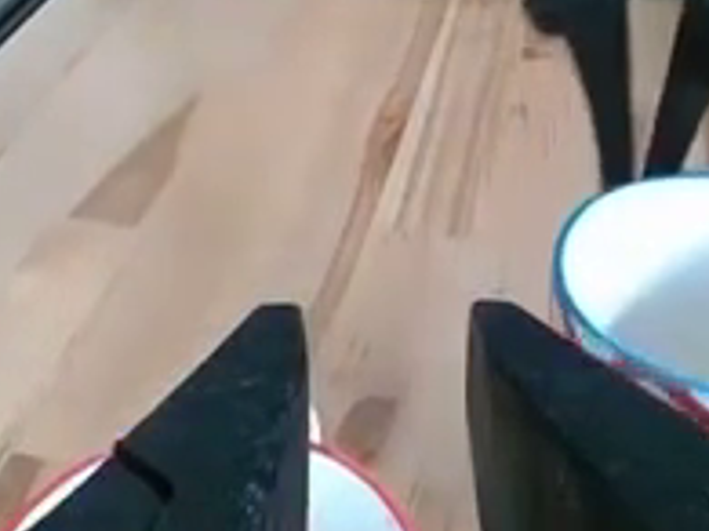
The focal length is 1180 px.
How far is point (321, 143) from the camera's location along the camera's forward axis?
0.53 metres

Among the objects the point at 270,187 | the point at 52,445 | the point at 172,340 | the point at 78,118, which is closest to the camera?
the point at 52,445

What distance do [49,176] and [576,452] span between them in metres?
0.46

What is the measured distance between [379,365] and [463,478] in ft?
0.19

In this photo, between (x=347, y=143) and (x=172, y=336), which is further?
(x=347, y=143)

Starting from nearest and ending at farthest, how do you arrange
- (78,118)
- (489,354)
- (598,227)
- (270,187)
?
(489,354) → (598,227) → (270,187) → (78,118)

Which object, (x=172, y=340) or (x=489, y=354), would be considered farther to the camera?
(x=172, y=340)

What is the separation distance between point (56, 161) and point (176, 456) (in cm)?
46.9

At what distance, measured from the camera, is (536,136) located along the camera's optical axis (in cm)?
53.3

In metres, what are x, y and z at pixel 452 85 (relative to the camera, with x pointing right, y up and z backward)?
(0.047, 0.088, -0.571)

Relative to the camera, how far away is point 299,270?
0.46 m

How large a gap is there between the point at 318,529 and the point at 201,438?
0.17m

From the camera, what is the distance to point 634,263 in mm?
300

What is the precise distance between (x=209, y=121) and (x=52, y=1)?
0.17 metres

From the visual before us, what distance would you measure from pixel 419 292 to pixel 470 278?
0.02m

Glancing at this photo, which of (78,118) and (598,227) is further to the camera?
(78,118)

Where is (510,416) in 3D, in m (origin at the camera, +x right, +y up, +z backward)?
(0.012, -0.011, -0.091)

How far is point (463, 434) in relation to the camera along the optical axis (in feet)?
1.28

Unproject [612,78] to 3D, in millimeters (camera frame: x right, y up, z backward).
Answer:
(71, 53, -330)

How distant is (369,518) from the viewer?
0.762ft

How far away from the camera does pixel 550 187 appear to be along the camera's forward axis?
50.1 cm

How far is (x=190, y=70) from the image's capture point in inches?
23.21

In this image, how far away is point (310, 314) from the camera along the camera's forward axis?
17.29 inches
